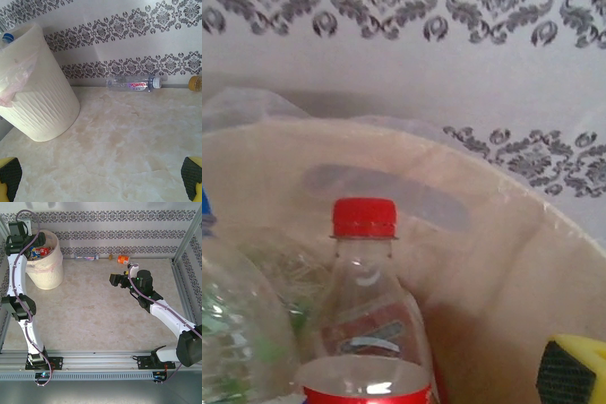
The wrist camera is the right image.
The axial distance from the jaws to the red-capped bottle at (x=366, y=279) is 4.4 inches.
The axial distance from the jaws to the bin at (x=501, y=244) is 4.2 inches.
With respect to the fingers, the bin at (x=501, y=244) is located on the right.
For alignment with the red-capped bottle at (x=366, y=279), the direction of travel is right.
